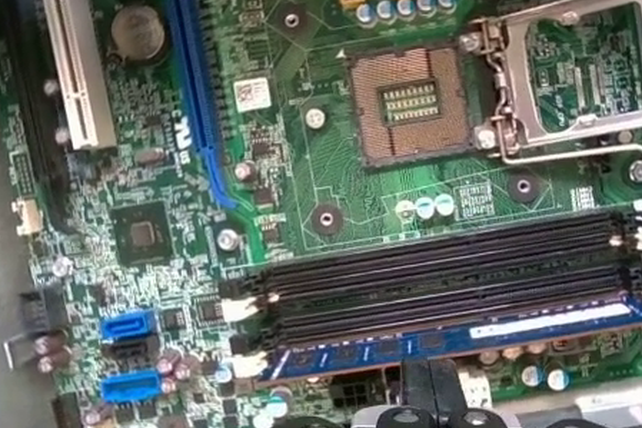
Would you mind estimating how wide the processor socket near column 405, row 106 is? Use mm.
40 mm

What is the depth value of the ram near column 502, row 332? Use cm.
19 cm

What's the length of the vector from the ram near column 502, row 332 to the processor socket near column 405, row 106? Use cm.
9 cm

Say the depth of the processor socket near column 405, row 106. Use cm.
21 cm

